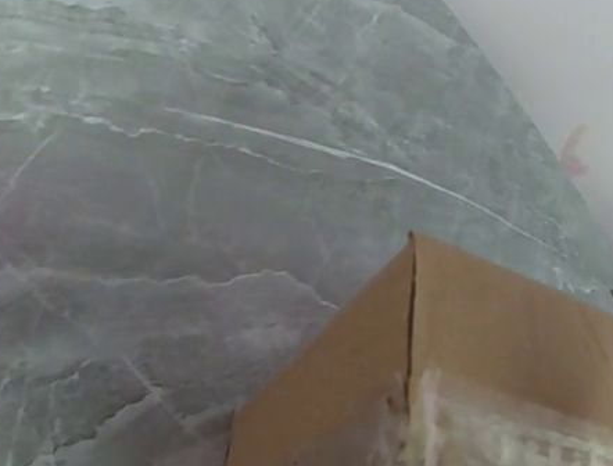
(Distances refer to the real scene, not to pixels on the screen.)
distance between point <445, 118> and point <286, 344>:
247 mm
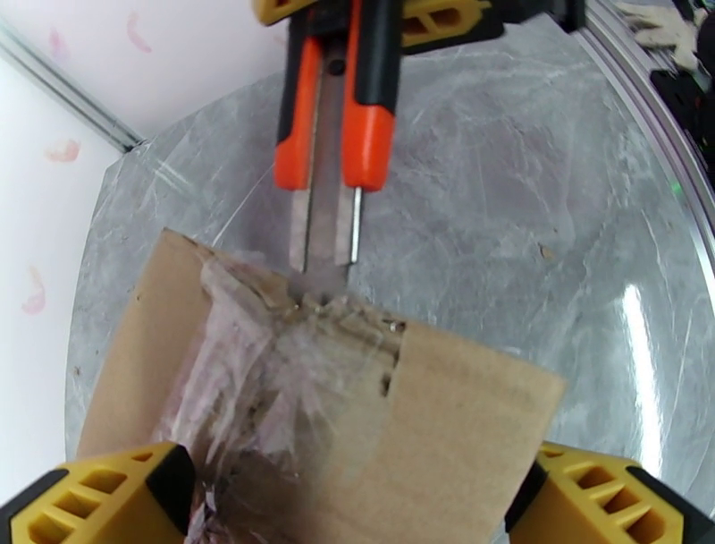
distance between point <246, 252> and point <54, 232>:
355 mm
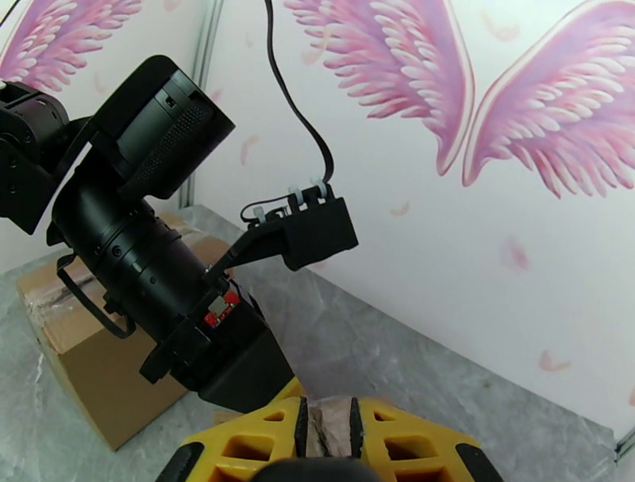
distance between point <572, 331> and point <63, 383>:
676 mm
